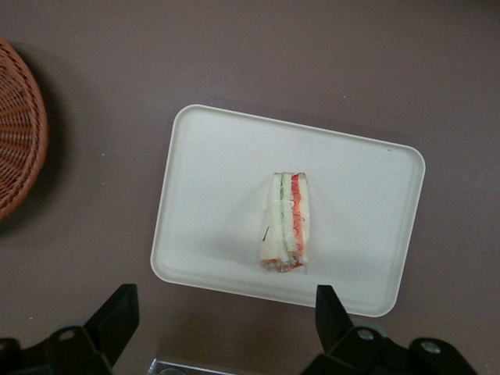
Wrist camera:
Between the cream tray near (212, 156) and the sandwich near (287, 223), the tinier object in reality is the sandwich.
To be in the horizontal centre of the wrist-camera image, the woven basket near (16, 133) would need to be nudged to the right.
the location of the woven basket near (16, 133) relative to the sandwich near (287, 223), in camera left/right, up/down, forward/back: 38.4 cm left, 12.8 cm up and 0.6 cm back
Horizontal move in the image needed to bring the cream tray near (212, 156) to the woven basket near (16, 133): left.
